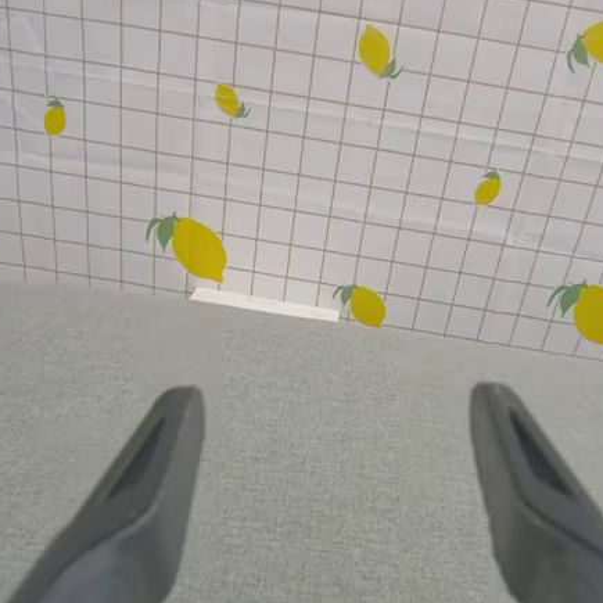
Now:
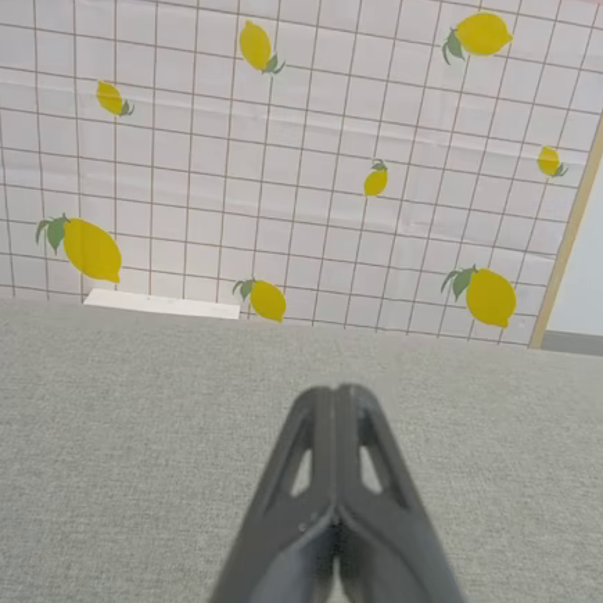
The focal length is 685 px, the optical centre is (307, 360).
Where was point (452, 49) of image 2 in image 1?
[578, 56]
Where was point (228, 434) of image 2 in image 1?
[364, 444]
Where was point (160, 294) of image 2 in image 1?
[261, 295]
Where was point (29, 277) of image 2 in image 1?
[137, 273]
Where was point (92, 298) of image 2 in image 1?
[199, 296]
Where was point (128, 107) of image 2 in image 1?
[244, 109]
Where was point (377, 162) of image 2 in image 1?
[491, 171]
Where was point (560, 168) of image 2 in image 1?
out of view
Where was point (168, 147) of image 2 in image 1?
[280, 150]
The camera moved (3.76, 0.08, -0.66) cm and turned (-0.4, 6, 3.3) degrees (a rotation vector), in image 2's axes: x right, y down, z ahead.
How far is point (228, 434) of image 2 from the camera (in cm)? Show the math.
In image 1: (364, 444)
Lens distortion: small
Corrected for the turn = (364, 444) rotated by (0.4, -6, -3.3) degrees = (297, 438)
Disparity in x = 297 - 228 = 69 px
Pixels from centre = 297 - 307 = -10 px
Depth = (focal length × move right - pixels from centre × move ahead) / disparity = (685 × 3.76 - (-10) × (-0.66)) / 69 = (2575.6 - 6.6) / 69 = 2569 / 69 = 37.2 cm
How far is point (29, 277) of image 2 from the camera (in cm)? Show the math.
In image 1: (137, 273)
Lens distortion: small
Corrected for the turn = (137, 273) rotated by (0.4, -6, -3.3) degrees = (53, 278)
Disparity in x = 53 - 29 = 24 px
Pixels from centre = 53 - 307 = -254 px
Depth = (focal length × move right - pixels from centre × move ahead) / disparity = (685 × 3.76 - (-254) × (-0.66)) / 24 = (2575.6 - 167.64) / 24 = 2407.96 / 24 = 100.3 cm
